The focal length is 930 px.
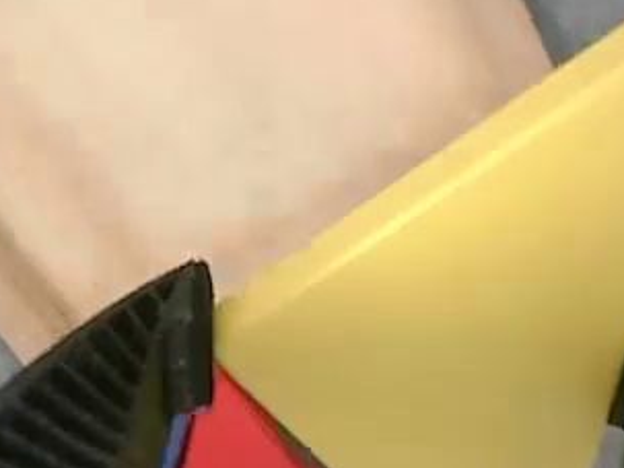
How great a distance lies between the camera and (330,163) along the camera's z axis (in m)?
0.19

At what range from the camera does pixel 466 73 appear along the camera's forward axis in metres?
0.18

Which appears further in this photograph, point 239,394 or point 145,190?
point 239,394

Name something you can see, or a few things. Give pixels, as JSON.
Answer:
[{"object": "yellow triangle", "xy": [507, 293]}]

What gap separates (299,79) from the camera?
0.593 feet

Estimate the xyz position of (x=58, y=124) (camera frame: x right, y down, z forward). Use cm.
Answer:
(-5.0, -2.1, 18.1)

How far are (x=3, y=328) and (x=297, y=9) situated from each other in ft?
0.29

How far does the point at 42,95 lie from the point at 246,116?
0.131 feet

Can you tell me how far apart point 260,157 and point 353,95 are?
0.074 ft

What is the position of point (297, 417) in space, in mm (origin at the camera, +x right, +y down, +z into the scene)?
(-2, 23, 124)

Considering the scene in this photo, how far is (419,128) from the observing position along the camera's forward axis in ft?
0.62

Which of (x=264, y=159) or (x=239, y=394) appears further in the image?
(x=239, y=394)

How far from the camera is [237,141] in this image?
0.19 m

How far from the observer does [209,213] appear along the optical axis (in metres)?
0.19

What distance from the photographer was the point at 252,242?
197mm

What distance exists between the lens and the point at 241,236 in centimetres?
19.6

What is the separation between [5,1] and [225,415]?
0.10 m
